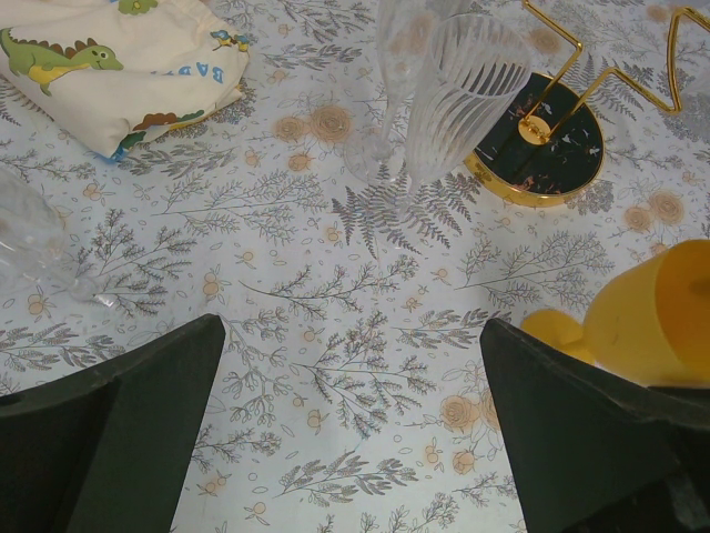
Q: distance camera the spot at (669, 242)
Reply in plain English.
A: It's about 44.1 centimetres away.
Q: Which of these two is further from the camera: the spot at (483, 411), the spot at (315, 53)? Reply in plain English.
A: The spot at (315, 53) is the more distant one.
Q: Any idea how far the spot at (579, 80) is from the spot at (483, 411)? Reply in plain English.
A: My estimate is 39.5 centimetres.
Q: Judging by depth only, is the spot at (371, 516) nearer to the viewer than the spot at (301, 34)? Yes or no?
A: yes
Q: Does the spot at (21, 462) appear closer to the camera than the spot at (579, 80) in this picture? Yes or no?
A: yes
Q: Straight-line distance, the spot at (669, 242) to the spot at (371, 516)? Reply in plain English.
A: approx 39.7 centimetres
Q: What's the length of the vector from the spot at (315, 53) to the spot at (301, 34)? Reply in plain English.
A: Estimated: 3.0 centimetres.
